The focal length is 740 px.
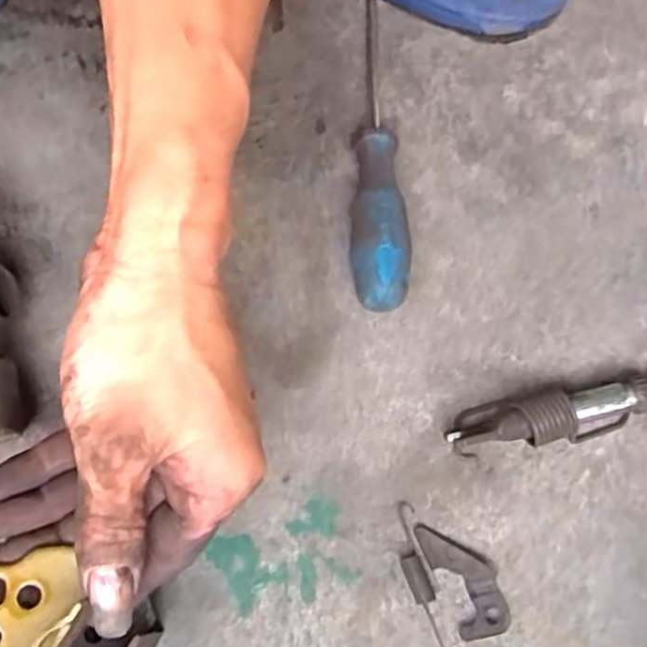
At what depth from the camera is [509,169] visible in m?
0.394

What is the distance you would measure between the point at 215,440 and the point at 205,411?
0.42 inches

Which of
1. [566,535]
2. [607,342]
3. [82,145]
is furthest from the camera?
[82,145]

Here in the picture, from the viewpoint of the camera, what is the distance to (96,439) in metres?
0.232

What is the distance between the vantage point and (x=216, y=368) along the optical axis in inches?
9.81

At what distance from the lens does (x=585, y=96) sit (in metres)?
0.414

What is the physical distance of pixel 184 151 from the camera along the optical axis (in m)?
0.249

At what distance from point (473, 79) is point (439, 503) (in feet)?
0.774

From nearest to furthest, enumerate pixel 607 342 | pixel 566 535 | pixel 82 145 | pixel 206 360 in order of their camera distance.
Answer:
pixel 206 360, pixel 566 535, pixel 607 342, pixel 82 145

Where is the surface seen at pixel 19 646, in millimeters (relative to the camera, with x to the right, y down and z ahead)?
(-104, 111, 248)

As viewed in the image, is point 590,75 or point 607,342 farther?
point 590,75

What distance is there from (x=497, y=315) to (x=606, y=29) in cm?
19.4

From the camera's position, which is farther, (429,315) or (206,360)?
(429,315)

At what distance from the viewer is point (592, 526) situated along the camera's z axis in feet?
1.064

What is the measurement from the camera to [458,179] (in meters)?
0.392

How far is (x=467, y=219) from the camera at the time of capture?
1.261ft

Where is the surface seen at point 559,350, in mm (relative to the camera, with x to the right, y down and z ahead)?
(114, 13, 355)

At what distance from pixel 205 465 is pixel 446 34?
11.73 inches

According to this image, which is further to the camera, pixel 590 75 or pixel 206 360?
pixel 590 75

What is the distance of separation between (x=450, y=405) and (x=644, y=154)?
0.588 ft

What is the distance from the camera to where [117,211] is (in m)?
0.255

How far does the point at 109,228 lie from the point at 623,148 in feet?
0.923

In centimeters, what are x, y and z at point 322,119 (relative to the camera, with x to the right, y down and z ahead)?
(-0.1, -11.1, 40.5)
